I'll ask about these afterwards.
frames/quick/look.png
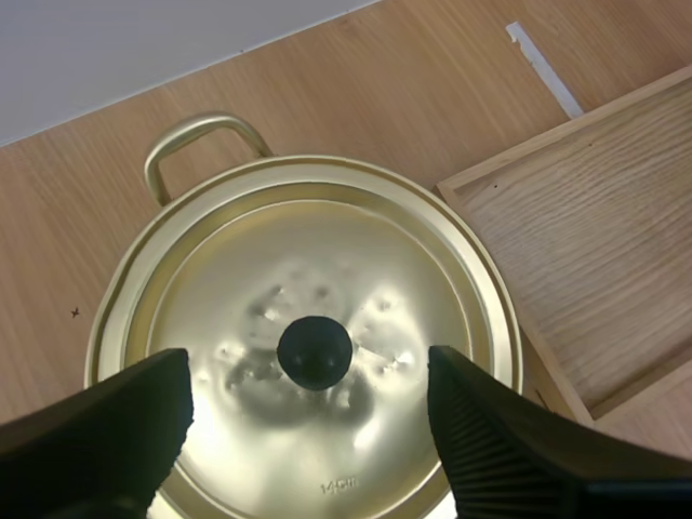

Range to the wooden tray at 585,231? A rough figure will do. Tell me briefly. About 26 cm.
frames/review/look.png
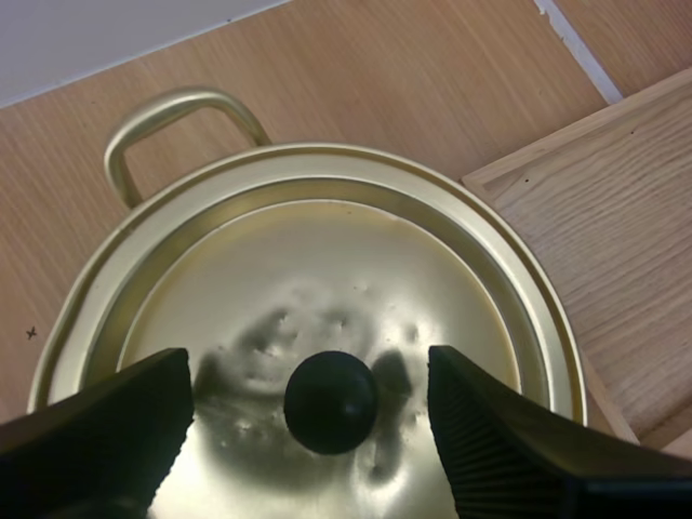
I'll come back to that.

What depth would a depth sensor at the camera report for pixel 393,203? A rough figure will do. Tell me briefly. Estimated at 15 cm.
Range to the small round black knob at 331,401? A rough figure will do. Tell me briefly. Close to 11 cm.
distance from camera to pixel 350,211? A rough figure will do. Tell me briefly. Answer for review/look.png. 15 cm or so.
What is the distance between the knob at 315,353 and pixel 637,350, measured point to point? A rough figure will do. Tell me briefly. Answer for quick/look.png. Around 21 cm, point to point.
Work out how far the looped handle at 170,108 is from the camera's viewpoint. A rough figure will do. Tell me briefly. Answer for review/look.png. It's roughly 13 cm from the lens.
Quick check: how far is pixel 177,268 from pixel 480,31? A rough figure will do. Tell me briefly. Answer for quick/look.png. About 27 cm, straight-line.
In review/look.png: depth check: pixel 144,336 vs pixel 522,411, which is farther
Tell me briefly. The farther one is pixel 144,336.
